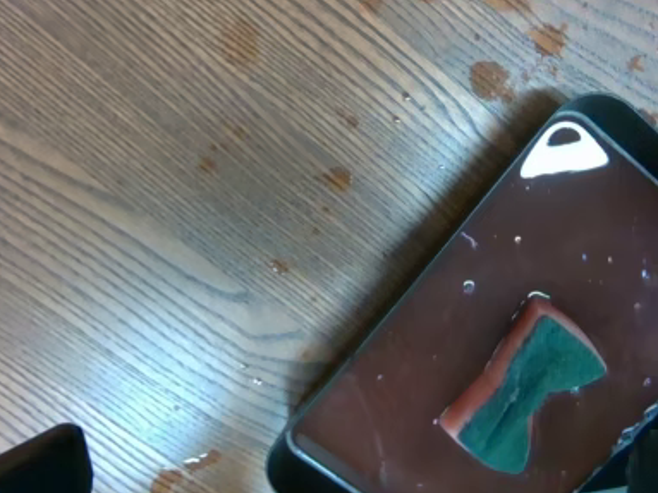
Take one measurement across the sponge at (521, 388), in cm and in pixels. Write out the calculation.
True size ≈ 9.3 cm
Edges: (468, 451), (574, 327)
Size in the image = sqrt((574 - 468)^2 + (451 - 327)^2) = 163 px
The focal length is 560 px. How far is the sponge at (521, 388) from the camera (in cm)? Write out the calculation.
Depth = focal length * true size / size in the image = 560 * 9.3 / 163 = 32.0 cm
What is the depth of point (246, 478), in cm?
35.0
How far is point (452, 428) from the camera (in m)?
0.326
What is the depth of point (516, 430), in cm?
31.5
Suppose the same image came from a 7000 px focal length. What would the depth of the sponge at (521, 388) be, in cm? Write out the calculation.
Depth = focal length * true size / size in the image = 7000 * 9.3 / 163 = 399.4 cm
